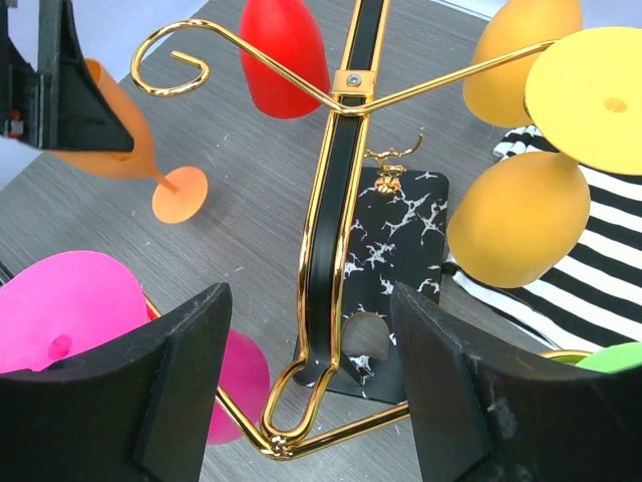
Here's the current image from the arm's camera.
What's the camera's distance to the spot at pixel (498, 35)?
approximately 30.9 cm
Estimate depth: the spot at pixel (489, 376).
approximately 6.9 cm
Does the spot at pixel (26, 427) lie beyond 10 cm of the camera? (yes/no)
no
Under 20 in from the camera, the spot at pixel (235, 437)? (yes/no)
yes
